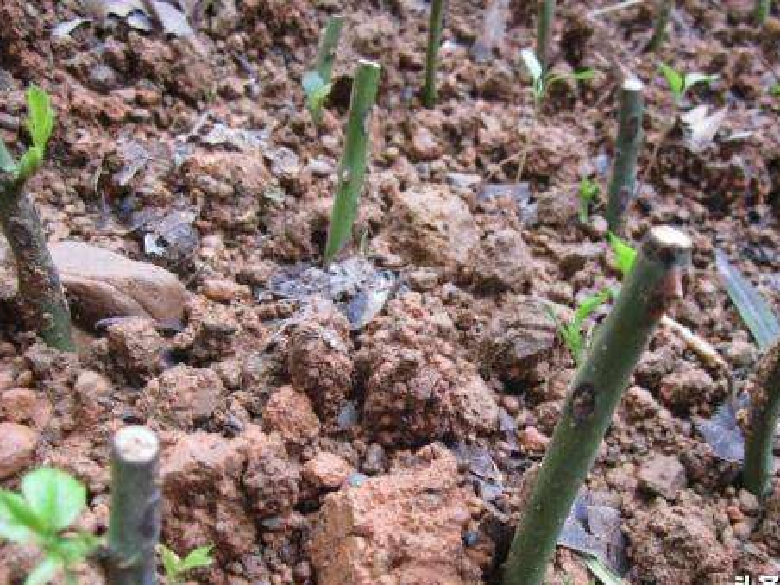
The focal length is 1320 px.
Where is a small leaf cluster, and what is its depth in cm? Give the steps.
Location: (45, 523)
Edge pixels: (28, 473), (68, 582)
Apparent size = sqrt((68 - 28)^2 + (582 - 473)^2) = 116 px
True size ≈ 2.0 cm
Distance from the camera = focal length * true size / apparent size = 1320 * 2.0 / 116 = 22.8 cm
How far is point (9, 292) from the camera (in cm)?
32.3
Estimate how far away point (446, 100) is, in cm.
46.2
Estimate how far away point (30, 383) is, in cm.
31.6
